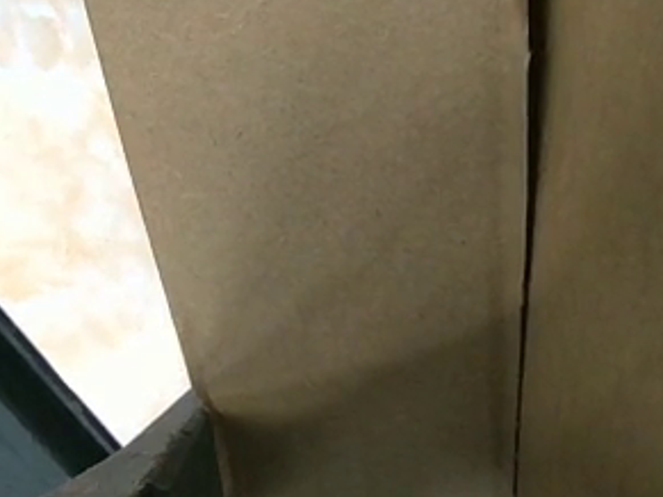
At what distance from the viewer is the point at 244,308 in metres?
0.109

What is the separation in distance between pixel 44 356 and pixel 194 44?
189 millimetres

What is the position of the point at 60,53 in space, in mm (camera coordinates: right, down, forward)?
(-63, -46, 215)

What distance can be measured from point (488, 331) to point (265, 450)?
4.1cm

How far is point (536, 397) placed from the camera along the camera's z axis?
9.9 centimetres

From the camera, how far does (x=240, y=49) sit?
0.090m

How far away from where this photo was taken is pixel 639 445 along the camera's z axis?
0.070 metres

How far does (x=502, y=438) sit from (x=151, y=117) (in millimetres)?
57

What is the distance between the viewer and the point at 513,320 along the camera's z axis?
3.91 inches

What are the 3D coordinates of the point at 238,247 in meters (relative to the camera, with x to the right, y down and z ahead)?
(-0.010, 0.000, 0.103)

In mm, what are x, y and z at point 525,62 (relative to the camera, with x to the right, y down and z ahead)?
(18, -17, 83)

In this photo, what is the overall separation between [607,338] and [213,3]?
4.9 cm

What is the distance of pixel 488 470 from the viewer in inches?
4.52

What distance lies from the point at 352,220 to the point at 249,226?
12 mm

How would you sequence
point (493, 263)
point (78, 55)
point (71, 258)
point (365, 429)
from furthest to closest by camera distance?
point (71, 258) → point (78, 55) → point (365, 429) → point (493, 263)

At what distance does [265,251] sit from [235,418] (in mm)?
31

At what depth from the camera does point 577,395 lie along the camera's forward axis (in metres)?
0.084

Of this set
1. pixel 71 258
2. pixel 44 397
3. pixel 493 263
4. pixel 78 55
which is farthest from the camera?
pixel 44 397

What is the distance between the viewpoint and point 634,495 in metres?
0.072

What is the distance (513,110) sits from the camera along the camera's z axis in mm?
85

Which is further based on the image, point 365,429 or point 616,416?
point 365,429
